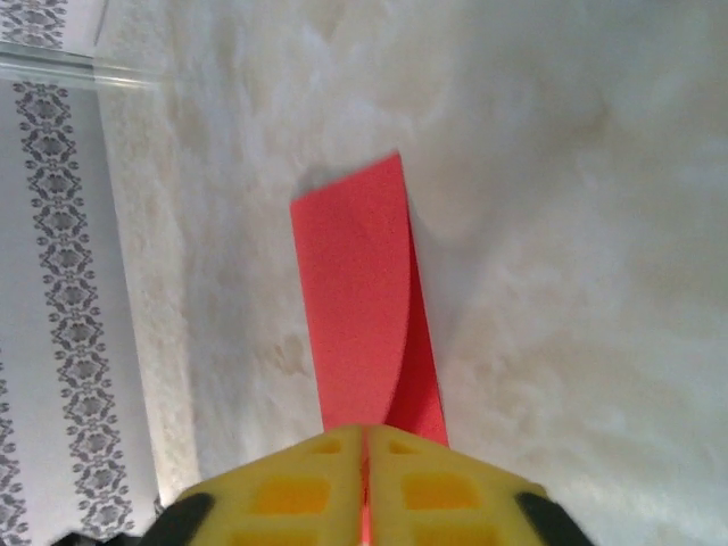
closer one? pixel [604, 171] / pixel [49, 449] pixel [604, 171]
How far is pixel [681, 142] from where the picture was taken? ~11.1 cm
Say the depth of pixel [615, 75]. ~12.1 cm
farther from camera: pixel [415, 29] or pixel [213, 66]? pixel [213, 66]
Is the gap between the camera and pixel [661, 319] smaller than 16 cm? yes
